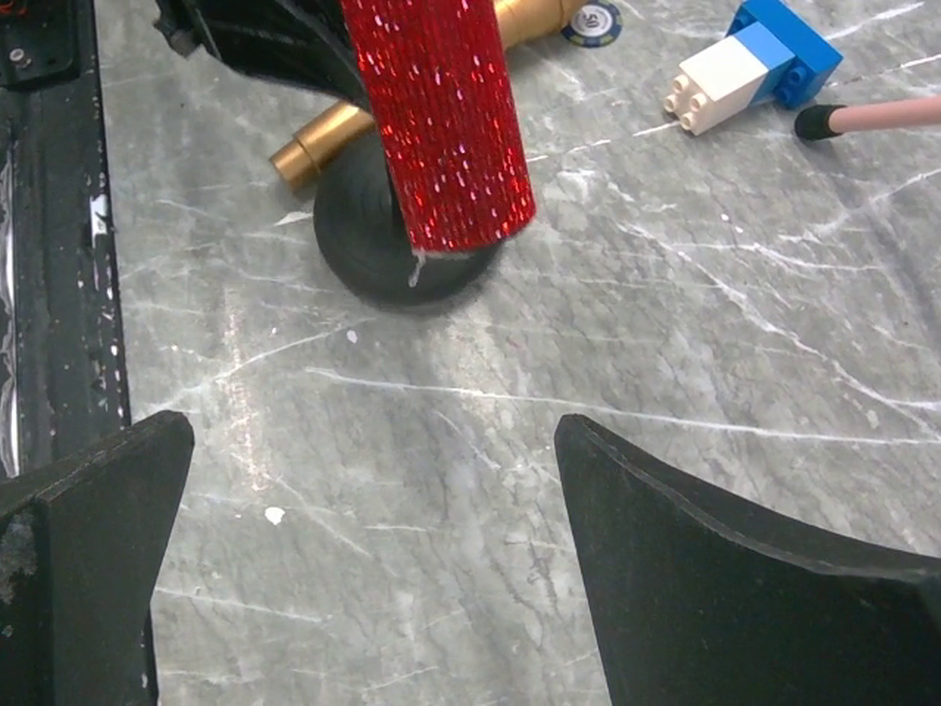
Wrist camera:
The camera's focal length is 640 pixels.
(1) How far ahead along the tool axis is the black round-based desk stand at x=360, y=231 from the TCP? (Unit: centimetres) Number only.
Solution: 21
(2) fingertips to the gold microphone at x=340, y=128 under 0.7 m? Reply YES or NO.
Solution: YES
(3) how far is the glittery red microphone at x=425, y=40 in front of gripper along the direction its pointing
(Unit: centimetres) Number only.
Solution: 8
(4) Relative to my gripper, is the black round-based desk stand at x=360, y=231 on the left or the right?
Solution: left
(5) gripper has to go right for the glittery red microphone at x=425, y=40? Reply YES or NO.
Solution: YES
